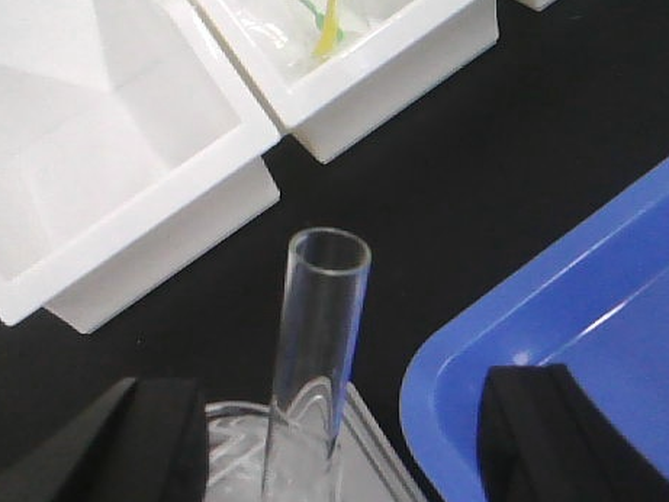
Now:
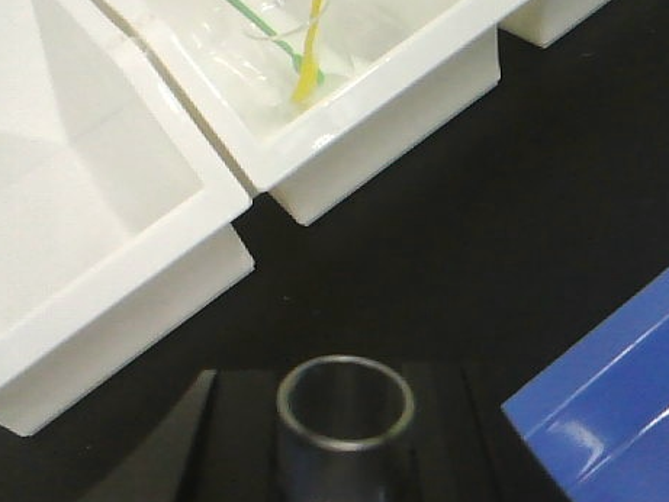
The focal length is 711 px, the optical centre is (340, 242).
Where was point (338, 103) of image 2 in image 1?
[355, 55]
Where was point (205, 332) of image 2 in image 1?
[236, 251]
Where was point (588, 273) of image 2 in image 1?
[561, 202]
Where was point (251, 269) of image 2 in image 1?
[277, 199]
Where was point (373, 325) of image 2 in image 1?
[380, 245]
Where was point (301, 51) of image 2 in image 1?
[323, 10]
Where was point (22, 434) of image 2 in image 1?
[82, 331]
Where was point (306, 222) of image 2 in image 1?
[325, 161]
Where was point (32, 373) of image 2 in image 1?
[94, 278]
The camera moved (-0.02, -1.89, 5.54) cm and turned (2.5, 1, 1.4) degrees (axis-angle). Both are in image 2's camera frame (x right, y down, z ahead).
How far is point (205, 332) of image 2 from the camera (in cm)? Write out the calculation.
Same point in image 1: (236, 251)
Lens distortion: small
Corrected for the turn = (236, 251) rotated by (-2.5, -1, -1.4) degrees = (224, 285)
Disparity in y = 285 - 332 = -47 px
Pixels from centre = 285 - 242 = 43 px
Depth = (focal length × move down - pixels from centre × move ahead) / disparity = (711 × (-1.89) - 43 × 5.54) / (-47) = (-1343.79 - 238.22) / (-47) = -1582.01 / (-47) = 33.7 cm
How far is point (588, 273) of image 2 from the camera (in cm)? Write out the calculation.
Same point in image 1: (561, 202)
Lens distortion: small
Corrected for the turn = (561, 202) rotated by (-2.5, -1, -1.4) degrees = (546, 228)
Disparity in y = 228 - 273 = -45 px
Pixels from centre = 228 - 242 = -14 px
Depth = (focal length × move down - pixels from centre × move ahead) / disparity = (711 × (-1.89) - (-14) × 5.54) / (-45) = (-1343.79 - (-77.56)) / (-45) = -1266.23 / (-45) = 28.1 cm
